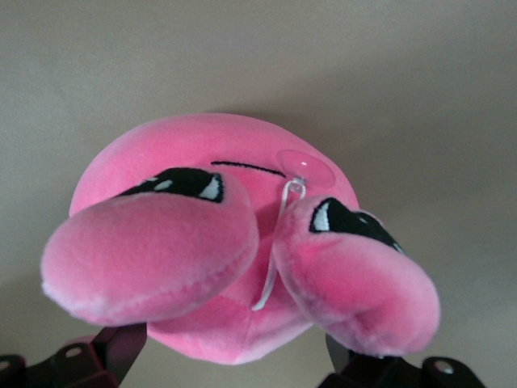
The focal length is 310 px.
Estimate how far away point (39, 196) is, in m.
0.27
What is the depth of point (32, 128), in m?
0.25
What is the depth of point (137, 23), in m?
0.23
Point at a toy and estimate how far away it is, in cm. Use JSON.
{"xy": [174, 242], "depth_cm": 8.4}
